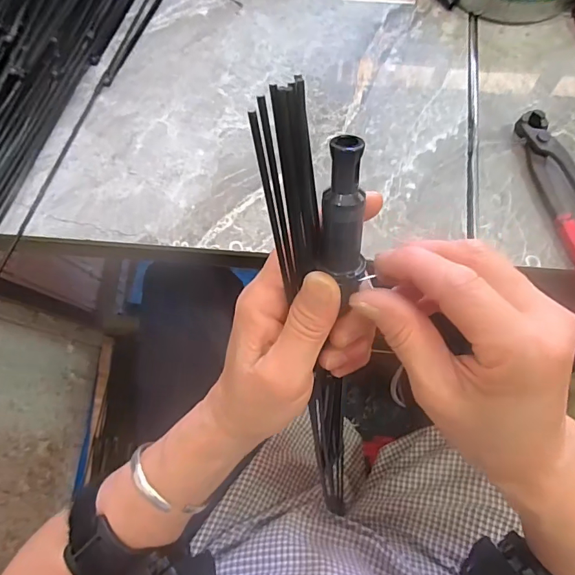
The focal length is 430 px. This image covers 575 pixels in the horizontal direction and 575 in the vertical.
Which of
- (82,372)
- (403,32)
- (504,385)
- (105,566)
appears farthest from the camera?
(82,372)

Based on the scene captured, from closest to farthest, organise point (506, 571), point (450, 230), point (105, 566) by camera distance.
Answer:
point (506, 571)
point (105, 566)
point (450, 230)

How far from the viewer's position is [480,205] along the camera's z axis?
352 mm

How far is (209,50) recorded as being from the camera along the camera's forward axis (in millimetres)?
422

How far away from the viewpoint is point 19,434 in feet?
2.680

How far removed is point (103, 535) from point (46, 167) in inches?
12.22

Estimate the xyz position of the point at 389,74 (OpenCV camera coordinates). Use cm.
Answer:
(9.5, -19.2, 39.7)

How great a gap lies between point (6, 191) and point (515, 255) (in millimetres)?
437

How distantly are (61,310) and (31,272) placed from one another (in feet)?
0.428

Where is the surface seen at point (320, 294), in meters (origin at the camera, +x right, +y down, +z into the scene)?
(0.016, 0.004, 0.193)

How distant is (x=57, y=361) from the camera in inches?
36.28

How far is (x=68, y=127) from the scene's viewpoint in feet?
1.348

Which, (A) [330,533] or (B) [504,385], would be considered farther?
(A) [330,533]

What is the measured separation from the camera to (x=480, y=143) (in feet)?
1.208

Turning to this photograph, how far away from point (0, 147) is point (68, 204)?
0.074 m

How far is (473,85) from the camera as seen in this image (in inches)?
15.14

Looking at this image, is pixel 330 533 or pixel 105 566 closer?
pixel 105 566

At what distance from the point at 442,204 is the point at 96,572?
361mm

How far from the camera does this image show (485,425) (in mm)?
174

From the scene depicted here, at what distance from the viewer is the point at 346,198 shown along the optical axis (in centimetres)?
17.9

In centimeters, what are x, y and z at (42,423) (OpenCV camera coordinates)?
(-48.9, 27.7, 87.6)

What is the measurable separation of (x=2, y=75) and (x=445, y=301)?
1.361ft
